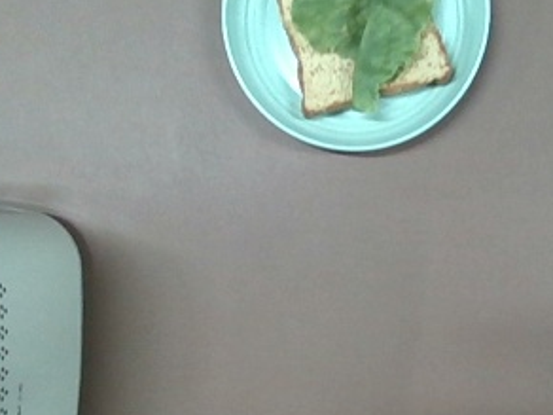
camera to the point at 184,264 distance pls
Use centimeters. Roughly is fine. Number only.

61

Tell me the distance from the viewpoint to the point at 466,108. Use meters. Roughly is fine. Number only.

0.58

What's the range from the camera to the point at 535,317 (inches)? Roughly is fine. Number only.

22

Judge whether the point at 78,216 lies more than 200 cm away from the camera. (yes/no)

no

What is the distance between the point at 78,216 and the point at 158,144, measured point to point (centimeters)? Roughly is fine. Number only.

9

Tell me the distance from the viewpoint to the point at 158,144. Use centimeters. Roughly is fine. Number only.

61

